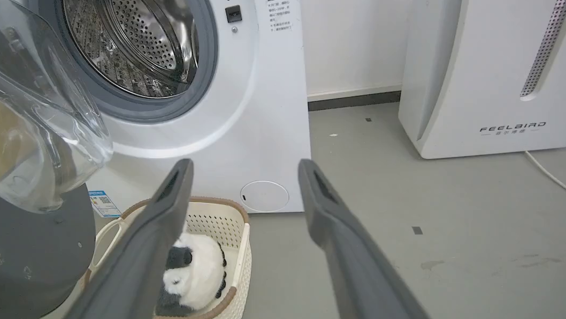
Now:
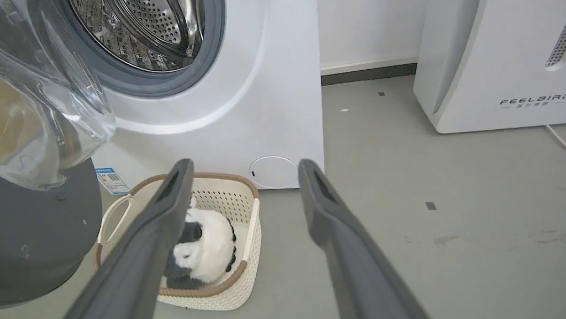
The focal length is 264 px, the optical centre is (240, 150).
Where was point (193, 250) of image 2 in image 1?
[182, 276]
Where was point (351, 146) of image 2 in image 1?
[340, 170]
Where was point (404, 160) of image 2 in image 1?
[391, 184]
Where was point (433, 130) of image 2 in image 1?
[418, 155]
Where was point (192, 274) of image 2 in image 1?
[182, 301]
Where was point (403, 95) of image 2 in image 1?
[389, 121]
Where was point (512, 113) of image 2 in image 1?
[492, 140]
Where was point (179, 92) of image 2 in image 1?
[173, 118]
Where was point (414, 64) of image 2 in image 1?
[398, 92]
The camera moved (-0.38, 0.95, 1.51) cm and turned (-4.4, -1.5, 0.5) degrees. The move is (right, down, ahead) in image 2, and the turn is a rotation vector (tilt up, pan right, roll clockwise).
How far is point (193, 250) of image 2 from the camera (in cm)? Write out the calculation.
Match in image 1: (182, 276)
Lens distortion: small
Without the rotation = (182, 276) rotated by (4.4, 1.5, -0.5) degrees = (192, 252)
Shift in y = 252 - 250 = 2 px, too small to triangulate
Estimated depth ≈ 43.9 cm
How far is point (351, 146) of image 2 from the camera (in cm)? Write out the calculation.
Match in image 1: (340, 170)
Lens distortion: small
Without the rotation = (340, 170) rotated by (4.4, 1.5, -0.5) degrees = (348, 149)
Shift in x = 348 - 351 = -3 px, too small to triangulate
Estimated depth ≈ 74.3 cm
